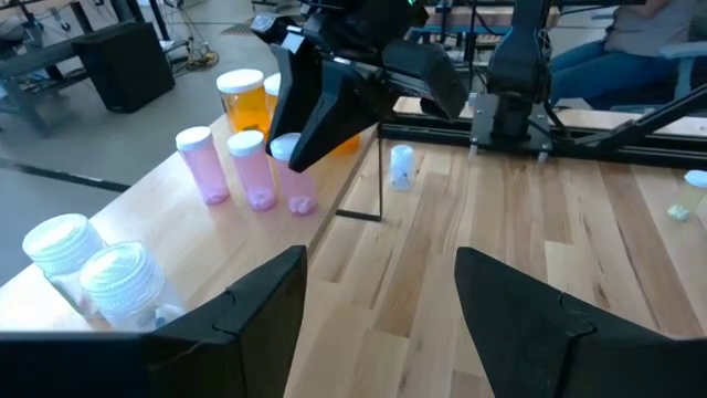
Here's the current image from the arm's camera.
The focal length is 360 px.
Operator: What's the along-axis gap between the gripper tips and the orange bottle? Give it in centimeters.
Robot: 26.3 cm
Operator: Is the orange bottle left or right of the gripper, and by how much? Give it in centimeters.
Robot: 11.9 cm to the left
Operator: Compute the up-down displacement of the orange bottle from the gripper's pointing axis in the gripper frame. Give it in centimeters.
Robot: 2.5 cm up
